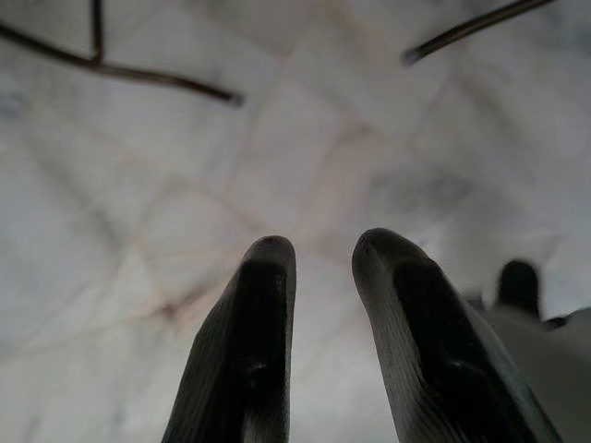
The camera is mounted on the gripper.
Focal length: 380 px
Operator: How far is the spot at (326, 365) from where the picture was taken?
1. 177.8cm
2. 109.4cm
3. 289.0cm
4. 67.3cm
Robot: 4
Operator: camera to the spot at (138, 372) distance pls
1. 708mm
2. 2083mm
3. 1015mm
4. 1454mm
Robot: 1
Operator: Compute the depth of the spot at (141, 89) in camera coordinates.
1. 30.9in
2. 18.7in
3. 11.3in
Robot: 1
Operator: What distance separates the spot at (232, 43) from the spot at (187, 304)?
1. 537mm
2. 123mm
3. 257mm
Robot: 1
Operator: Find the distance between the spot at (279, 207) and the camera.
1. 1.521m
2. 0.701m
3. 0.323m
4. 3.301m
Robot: 2
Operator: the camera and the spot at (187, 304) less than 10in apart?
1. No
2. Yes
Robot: 1
